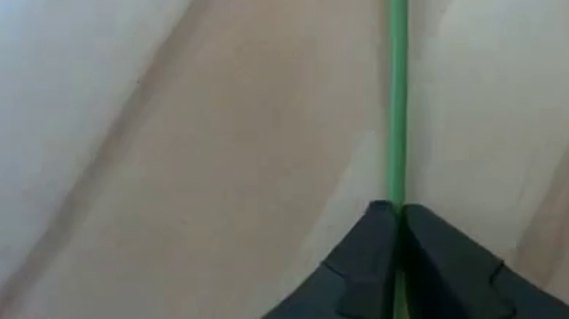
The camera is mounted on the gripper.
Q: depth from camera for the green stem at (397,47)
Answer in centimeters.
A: The estimated depth of the green stem at (397,47) from the camera is 10.3 cm.
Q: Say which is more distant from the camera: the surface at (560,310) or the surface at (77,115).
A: Seen from the camera, of the surface at (560,310) and the surface at (77,115) the further one is the surface at (77,115).
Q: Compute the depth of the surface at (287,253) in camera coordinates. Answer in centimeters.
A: The surface at (287,253) sits 10.3 cm from the camera.
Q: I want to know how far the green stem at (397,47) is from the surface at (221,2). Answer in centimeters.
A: The distance separating the green stem at (397,47) and the surface at (221,2) is roughly 4.0 cm.
